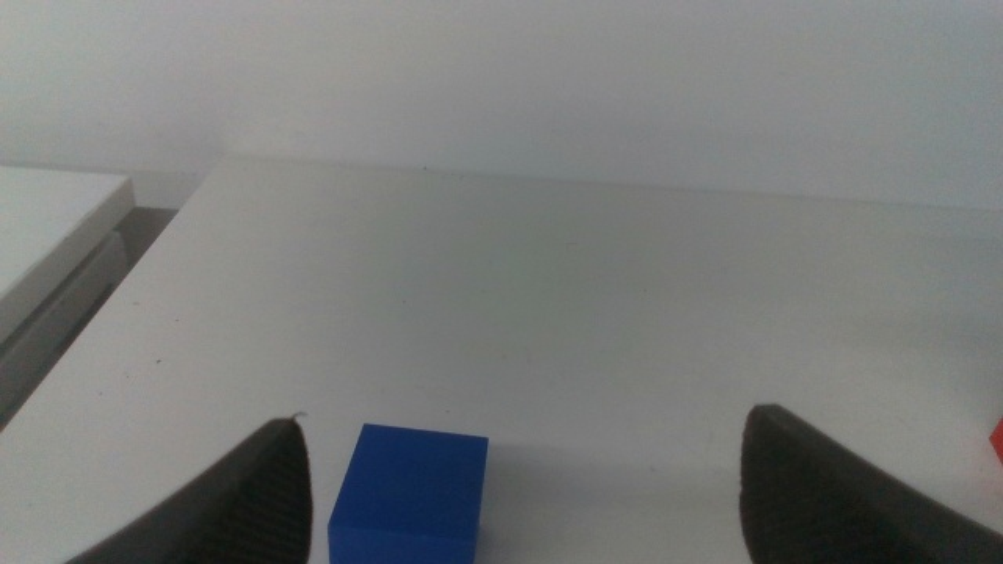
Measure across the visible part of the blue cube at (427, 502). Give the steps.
Physical size ≈ 5.1 cm
Edge pixels: (338, 492), (480, 508)
Size in pixels = √((480 - 338)² + (508 - 492)²) = 143 px
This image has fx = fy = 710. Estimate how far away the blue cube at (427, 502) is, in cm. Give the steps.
Distance = focal length × physical size / size in pixels = 710 × 5.1 / 143 = 25.3 cm
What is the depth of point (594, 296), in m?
0.470
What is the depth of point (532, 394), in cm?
38.5
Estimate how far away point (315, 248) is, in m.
0.496
